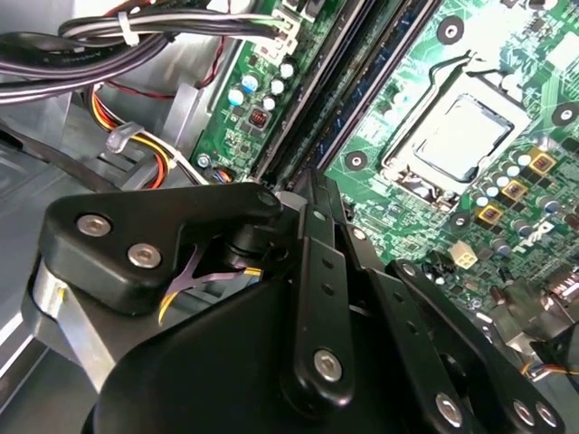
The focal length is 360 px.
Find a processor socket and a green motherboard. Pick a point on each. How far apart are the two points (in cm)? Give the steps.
Processor socket: at (465, 121), depth ≈ 17.9 cm
Green motherboard: at (457, 166), depth ≈ 19.2 cm
Gap across the image ≈ 2.1 cm
Depth gap = 19.2 − 17.9 = 1.3 cm
Straight-line distance = √(gap across the image² + depth gap²) = √(2.1² + 1.3²) = 2.5 cm
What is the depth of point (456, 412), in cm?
6.6
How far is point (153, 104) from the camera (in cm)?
20.3
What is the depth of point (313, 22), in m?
0.161
